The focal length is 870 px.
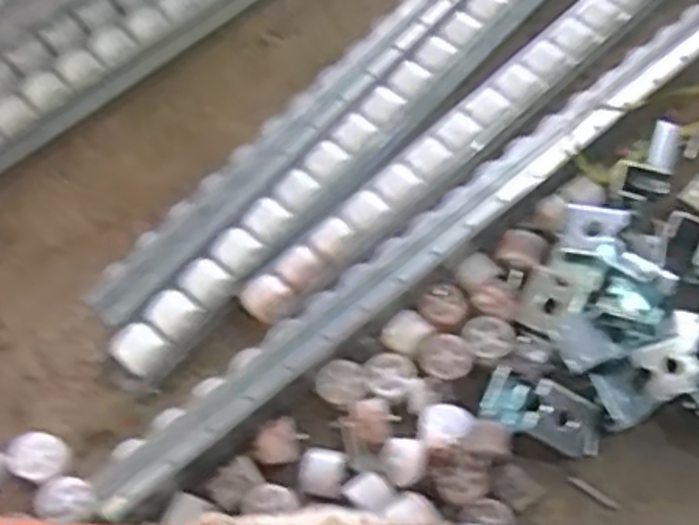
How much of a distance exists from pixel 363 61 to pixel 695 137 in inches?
11.93

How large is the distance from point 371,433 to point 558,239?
0.746 feet

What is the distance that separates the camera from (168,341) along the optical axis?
2.311 ft

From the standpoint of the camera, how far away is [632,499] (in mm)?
626

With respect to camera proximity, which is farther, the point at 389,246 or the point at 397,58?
the point at 397,58

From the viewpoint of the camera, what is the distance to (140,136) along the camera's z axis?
0.85 m

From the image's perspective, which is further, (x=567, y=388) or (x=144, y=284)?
(x=144, y=284)

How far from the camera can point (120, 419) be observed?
0.72 m

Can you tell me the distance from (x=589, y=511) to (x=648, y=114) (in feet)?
1.13

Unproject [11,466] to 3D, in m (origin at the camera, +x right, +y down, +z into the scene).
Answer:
(-0.252, 0.157, 0.694)

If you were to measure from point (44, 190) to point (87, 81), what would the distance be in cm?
10.9

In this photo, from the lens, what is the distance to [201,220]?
0.75m

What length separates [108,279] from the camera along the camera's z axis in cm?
74.4

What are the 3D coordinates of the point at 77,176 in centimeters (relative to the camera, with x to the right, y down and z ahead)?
(-24.0, -7.4, 84.2)

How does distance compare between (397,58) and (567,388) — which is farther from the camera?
(397,58)

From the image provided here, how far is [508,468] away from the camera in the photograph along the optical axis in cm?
63.8

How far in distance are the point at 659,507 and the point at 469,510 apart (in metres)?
0.15

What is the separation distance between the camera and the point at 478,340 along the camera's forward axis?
0.67 m

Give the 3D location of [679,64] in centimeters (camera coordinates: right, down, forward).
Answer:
(29.3, -17.5, 75.5)

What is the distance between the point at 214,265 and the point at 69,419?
0.561 ft

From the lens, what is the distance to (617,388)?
25.32 inches
